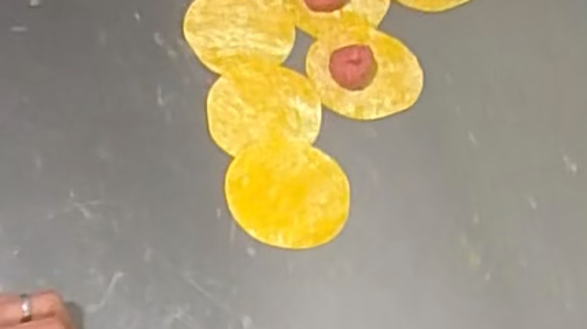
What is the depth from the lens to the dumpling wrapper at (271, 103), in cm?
59.8
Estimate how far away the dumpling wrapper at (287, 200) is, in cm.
57.1
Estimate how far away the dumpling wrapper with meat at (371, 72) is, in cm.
61.0
